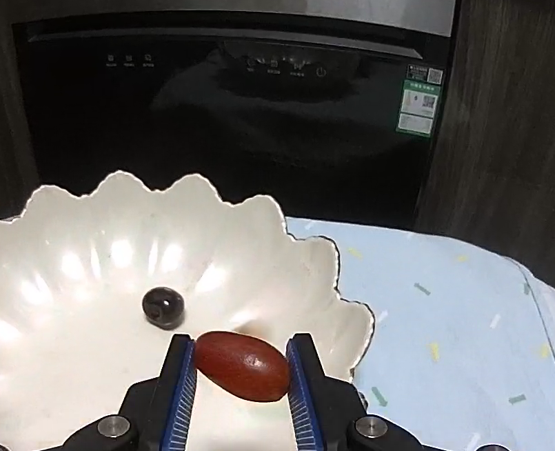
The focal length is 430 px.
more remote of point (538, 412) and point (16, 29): point (16, 29)
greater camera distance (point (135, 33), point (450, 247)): point (135, 33)
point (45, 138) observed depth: 58 centimetres
